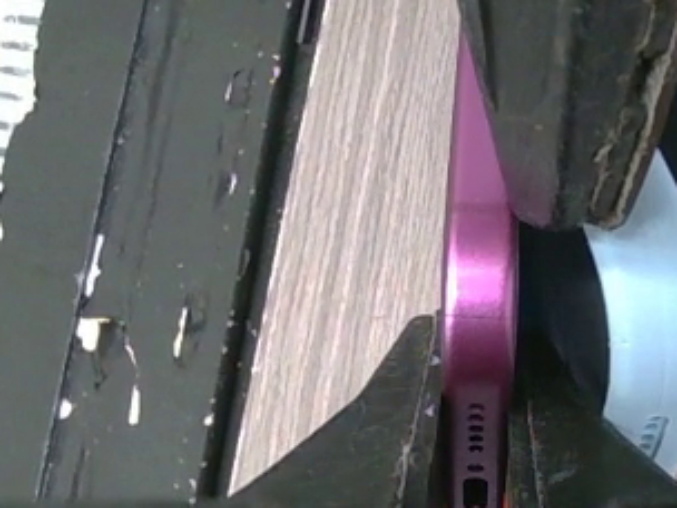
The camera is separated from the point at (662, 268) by 4 in.
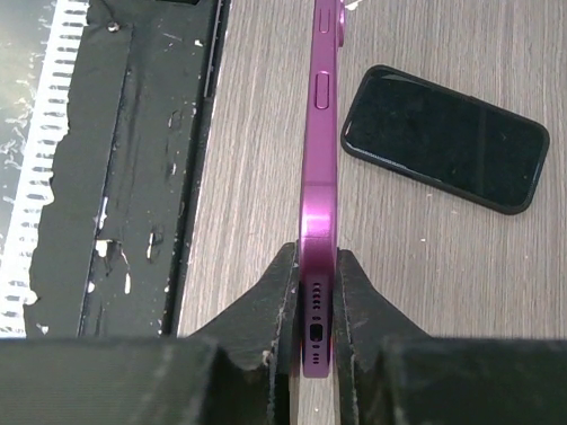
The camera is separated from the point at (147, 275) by 15 in.
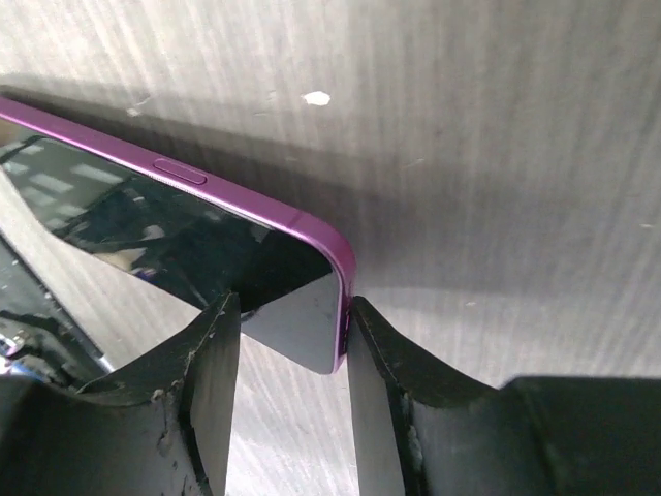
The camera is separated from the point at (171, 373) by 3 in.
